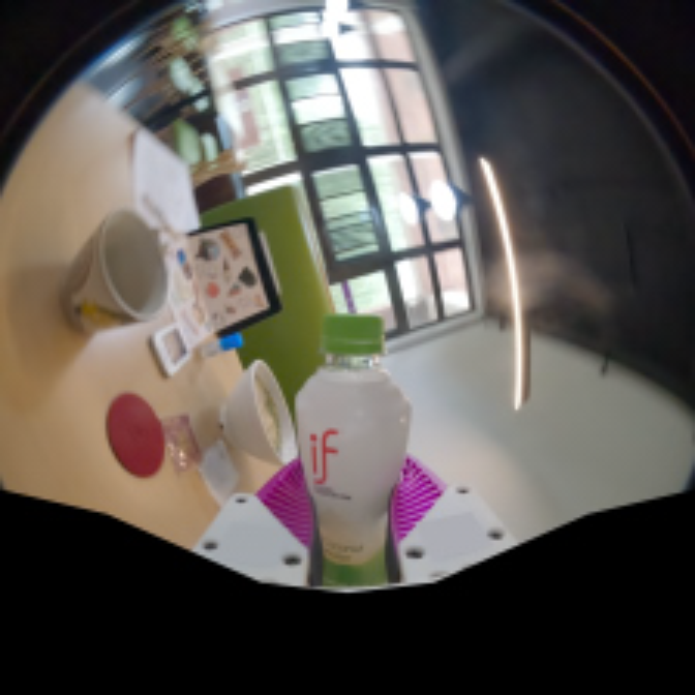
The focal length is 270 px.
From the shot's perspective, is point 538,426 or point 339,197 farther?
point 339,197

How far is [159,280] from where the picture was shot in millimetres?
209

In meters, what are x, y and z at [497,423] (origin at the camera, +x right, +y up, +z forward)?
(0.953, -0.489, 1.486)

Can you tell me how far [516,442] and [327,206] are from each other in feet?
9.19

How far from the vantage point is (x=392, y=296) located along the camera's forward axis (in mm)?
3261

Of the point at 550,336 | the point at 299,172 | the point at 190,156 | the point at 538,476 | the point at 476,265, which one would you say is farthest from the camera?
the point at 476,265

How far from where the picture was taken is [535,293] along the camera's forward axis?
2.36 meters

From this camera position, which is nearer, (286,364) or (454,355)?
(286,364)

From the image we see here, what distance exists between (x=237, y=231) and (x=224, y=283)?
0.411 feet

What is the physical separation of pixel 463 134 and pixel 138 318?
355.3 centimetres

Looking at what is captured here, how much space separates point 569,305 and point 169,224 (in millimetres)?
2949

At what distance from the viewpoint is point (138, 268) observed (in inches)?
7.74

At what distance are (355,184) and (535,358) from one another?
8.392ft

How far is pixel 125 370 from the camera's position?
209 millimetres

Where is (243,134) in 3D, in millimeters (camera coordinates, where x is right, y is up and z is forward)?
(-1154, 2341, 2128)

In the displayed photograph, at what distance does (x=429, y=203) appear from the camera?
2.20m

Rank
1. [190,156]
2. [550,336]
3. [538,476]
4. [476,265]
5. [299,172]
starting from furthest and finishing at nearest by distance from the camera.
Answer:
1. [476,265]
2. [299,172]
3. [550,336]
4. [190,156]
5. [538,476]

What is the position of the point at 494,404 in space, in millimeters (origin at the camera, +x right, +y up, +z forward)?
(1027, -408, 1669)

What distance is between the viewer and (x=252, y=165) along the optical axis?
2.35m

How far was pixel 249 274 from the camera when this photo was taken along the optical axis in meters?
0.56

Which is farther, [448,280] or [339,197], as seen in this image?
[448,280]

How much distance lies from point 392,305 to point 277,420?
294.3 centimetres

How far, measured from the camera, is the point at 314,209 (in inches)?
106.06
